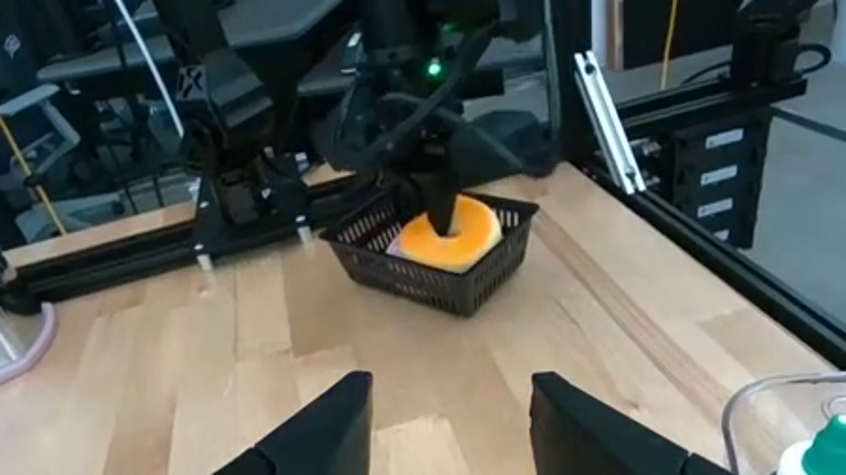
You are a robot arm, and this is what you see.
(1) How far does the arm still need to advance before the fingertips are even with the orange doughnut located at 449,244 (cm)? A rough figure will do. Answer in JSON.
Solution: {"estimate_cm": 36}
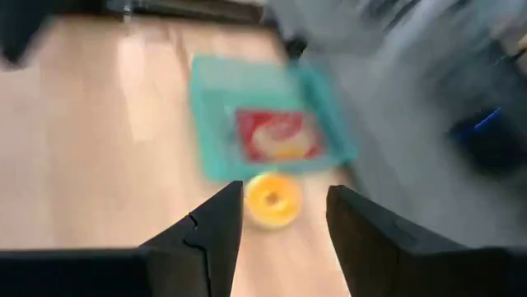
(2) How far does the arm still need to advance before the fingertips are even with the yellow donut located at 272,198 (cm)? A rough figure will do. Answer in JSON.
Solution: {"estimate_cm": 24}
